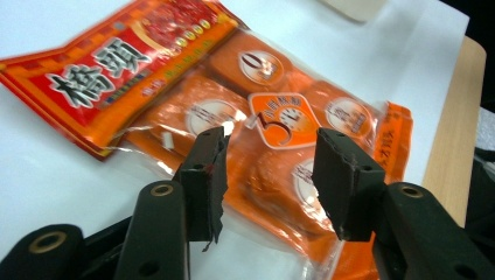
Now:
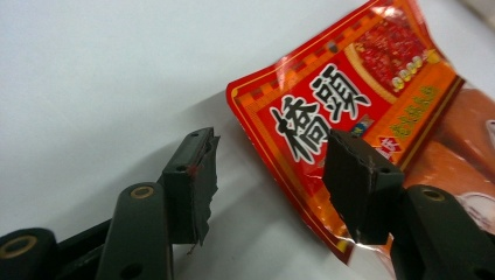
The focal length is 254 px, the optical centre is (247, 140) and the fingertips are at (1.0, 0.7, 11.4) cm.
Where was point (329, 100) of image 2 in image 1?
[112, 64]
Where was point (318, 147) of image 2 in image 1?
[98, 96]
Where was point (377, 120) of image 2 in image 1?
[156, 70]
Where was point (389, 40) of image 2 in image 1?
[176, 12]
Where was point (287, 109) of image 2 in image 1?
[72, 75]
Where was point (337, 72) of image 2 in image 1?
[123, 43]
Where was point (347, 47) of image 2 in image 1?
[133, 23]
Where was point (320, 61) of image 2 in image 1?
[106, 37]
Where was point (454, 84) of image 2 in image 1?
[229, 34]
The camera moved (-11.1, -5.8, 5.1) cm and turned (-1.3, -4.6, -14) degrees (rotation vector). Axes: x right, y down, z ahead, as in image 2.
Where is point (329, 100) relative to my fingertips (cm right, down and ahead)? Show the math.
Match in image 1: (112, 64)
Lens distortion: small
Without the rotation = (112, 64) rotated by (1.3, 4.6, 14) degrees = (158, 33)
Parallax in x = 158 − 329 = -171 px
Pixels from centre = 158 − 247 = -89 px
Depth = (focal length × move right − pixels from centre × move ahead) ÷ parallax = (254 × (-11.1) − (-89) × 5.1) ÷ (-171) = (-2819.4 − (-453.9)) ÷ (-171) = -2365.5 ÷ (-171) = 13.8 cm
Right of the camera = (x − centre x) × depth ÷ focal length = (329 − 247) × 13.8 ÷ 254 = 4.5 cm
Down from the camera = (y − centre y) × depth ÷ focal length = (100 − 140) × 13.8 ÷ 254 = -2.2 cm
Offset = (right, down, depth) − fingertips = (4.5, -2.2, 13.8) − (1.0, 0.7, 11.4) = (3.5, -2.9, 2.4) cm
Would closing now pinch that exact spot? no
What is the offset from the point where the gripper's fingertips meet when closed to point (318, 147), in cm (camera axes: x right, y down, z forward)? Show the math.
Match in image 1: (98, 96)
Lens distortion: small
Without the rotation = (98, 96) rotated by (1.3, 4.6, 14) degrees = (138, 61)
Parallax in x = 138 − 318 = -180 px
Pixels from centre = 138 − 247 = -109 px
Depth = (focal length × move right − pixels from centre × move ahead) ÷ parallax = (254 × (-11.1) − (-109) × 5.1) ÷ (-180) = (-2819.4 − (-555.9)) ÷ (-180) = -2263.5 ÷ (-180) = 12.6 cm
Right of the camera = (x − centre x) × depth ÷ focal length = (318 − 247) × 12.6 ÷ 254 = 3.5 cm
Down from the camera = (y − centre y) × depth ÷ focal length = (147 − 140) × 12.6 ÷ 254 = 0.3 cm
Offset = (right, down, depth) − fingertips = (3.5, 0.3, 12.6) − (1.0, 0.7, 11.4) = (2.5, -0.4, 1.2) cm
Would closing now pinch that exact spot? maybe
